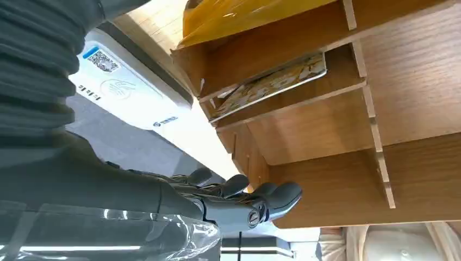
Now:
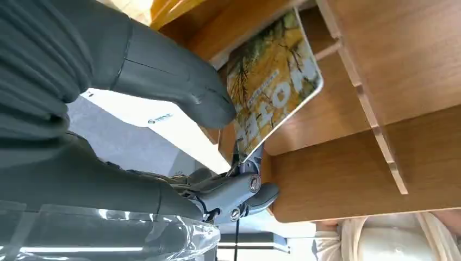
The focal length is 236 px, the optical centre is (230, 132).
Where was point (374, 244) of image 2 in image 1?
[379, 247]
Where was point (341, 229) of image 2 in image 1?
[346, 232]
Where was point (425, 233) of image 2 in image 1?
[432, 237]
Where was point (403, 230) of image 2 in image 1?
[409, 232]
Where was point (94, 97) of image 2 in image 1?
[100, 101]
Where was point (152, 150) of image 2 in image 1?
[155, 153]
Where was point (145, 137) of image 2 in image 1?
[150, 141]
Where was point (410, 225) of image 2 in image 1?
[416, 228]
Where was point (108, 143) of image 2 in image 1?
[112, 147]
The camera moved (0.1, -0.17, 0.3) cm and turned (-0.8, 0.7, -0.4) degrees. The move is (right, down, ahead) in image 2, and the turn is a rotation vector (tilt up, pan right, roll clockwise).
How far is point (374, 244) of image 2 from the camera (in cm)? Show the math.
Match in image 1: (379, 247)
Lens distortion: small
Without the rotation = (379, 247) rotated by (0.8, -0.7, 0.4) degrees = (373, 243)
Parallax in x = 373 - 374 = -1 px, too small to triangulate
Depth by eye ≈ 76.9 cm
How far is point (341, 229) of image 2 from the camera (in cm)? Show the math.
Match in image 1: (346, 232)
Lens distortion: small
Without the rotation = (346, 232) rotated by (0.8, -0.7, 0.4) degrees = (341, 228)
Parallax in y = 228 - 229 = -1 px, too small to triangulate
Depth by eye ≈ 87.8 cm
